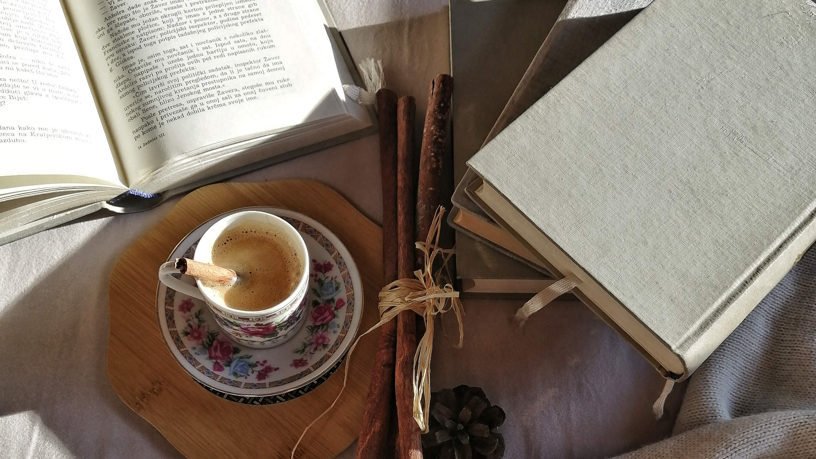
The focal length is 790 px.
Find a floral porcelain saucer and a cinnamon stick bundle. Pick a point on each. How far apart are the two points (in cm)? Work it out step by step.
Floral porcelain saucer: pixel (281, 358), depth ~ 45.4 cm
Cinnamon stick bundle: pixel (421, 231), depth ~ 45.3 cm
Offset in the image plane ~ 10.8 cm
Depth offset = 45.4 - 45.3 = 0.1 cm
Straight-line distance = sqrt(offset in the image plane**2 + depth offset**2) = sqrt(10.8**2 + 0.1**2) = 10.8 cm
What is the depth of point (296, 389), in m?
0.446
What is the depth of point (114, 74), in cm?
47.6
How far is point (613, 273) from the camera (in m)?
0.356
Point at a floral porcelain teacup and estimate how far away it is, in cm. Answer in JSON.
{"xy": [246, 320], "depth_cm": 41.0}
